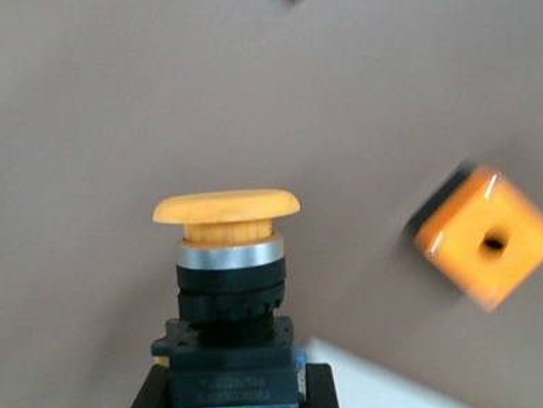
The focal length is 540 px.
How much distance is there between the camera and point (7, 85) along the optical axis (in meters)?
0.435

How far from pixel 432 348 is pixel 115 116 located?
354mm

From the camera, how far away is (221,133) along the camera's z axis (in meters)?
0.451

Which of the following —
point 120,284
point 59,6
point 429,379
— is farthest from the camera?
point 429,379

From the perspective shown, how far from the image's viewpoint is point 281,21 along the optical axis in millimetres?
430

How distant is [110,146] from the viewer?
0.451 meters

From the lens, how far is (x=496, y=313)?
0.502 m

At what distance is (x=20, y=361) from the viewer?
49.7 centimetres

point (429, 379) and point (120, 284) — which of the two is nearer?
point (120, 284)

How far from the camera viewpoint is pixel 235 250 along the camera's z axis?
0.147m

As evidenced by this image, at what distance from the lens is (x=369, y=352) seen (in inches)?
19.96

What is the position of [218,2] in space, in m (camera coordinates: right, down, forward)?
(-0.042, -0.160, 0.425)

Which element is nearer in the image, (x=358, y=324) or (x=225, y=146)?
(x=225, y=146)

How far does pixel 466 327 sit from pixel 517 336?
51 mm

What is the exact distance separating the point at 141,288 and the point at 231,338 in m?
0.353

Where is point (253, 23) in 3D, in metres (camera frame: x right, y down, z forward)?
(-0.014, -0.145, 0.430)

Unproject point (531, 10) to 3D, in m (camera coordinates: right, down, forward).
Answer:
(0.212, -0.158, 0.435)

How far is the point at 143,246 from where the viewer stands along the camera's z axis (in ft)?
1.554

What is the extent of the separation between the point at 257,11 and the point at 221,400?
350mm

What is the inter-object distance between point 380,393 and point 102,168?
1.038ft

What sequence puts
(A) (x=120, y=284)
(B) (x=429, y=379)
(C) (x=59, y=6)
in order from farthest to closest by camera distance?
(B) (x=429, y=379) > (A) (x=120, y=284) > (C) (x=59, y=6)

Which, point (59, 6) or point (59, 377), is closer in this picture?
point (59, 6)

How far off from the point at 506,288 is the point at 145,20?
35.7cm
